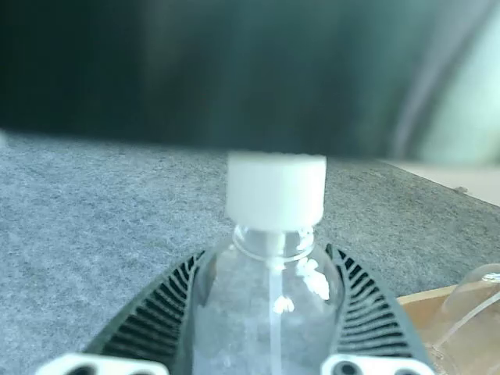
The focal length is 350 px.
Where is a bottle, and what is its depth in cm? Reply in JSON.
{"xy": [268, 289], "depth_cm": 9.0}
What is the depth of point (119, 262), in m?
0.281
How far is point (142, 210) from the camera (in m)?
0.333
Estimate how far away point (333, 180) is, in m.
0.418
